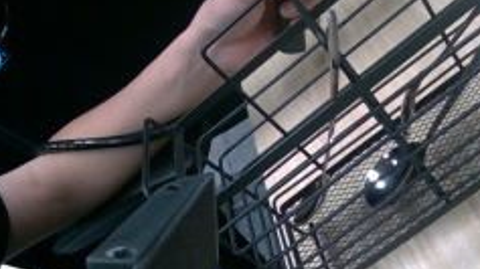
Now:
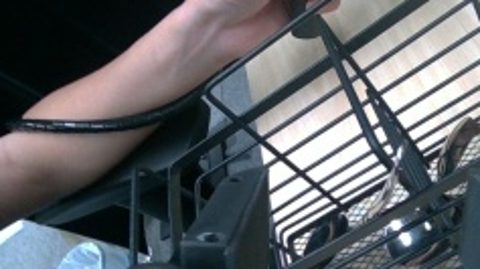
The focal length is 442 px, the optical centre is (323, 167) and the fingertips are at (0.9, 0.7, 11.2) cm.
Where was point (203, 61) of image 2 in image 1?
[206, 76]
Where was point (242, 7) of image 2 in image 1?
[236, 25]
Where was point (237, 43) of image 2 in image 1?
[235, 58]
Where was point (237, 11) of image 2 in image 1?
[233, 29]
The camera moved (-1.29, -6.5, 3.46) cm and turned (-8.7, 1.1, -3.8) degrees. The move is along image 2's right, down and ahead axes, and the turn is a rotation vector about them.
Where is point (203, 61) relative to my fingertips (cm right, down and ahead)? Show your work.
Same point in image 1: (206, 76)
Lens distortion: small
Without the rotation = (206, 76) rotated by (8.7, -1.1, 3.8) degrees = (200, -6)
Shift in y = -6 - 61 = -67 px
Pixels from centre = -6 - 167 = -173 px
Depth = (focal length * move down - pixels from centre * move ahead) / shift = (442 * (-6.5) - (-173) * 3.46) / (-67) = (-2873 - (-598.58)) / (-67) = -2274.42 / (-67) = 33.9 cm
Right of the camera = (x - centre x) * depth / focal length = (203 - 323) * 33.9 / 442 = -9.2 cm
Down from the camera = (y - centre y) * depth / focal length = (61 - 167) * 33.9 / 442 = -8.1 cm
Offset = (right, down, depth) - fingertips = (-9.2, -8.1, 33.9) - (0.9, 0.7, 11.2) = (-10.1, -8.8, 22.7) cm
Between the fingers? no
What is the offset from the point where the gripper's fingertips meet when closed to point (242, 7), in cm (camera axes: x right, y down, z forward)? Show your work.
Same point in image 1: (236, 25)
Lens distortion: small
Without the rotation = (236, 25) rotated by (8.7, -1.1, 3.8) degrees = (234, -60)
Shift in y = -60 - 7 = -67 px
Pixels from centre = -60 - 167 = -227 px
Depth = (focal length * move down - pixels from centre * move ahead) / shift = (442 * (-6.5) - (-227) * 3.46) / (-67) = (-2873 - (-785.42)) / (-67) = -2087.58 / (-67) = 31.2 cm
Right of the camera = (x - centre x) * depth / focal length = (242 - 323) * 31.2 / 442 = -5.7 cm
Down from the camera = (y - centre y) * depth / focal length = (7 - 167) * 31.2 / 442 = -11.3 cm
Offset = (right, down, depth) - fingertips = (-5.7, -11.3, 31.2) - (0.9, 0.7, 11.2) = (-6.6, -12.0, 20.0) cm
Between the fingers? no
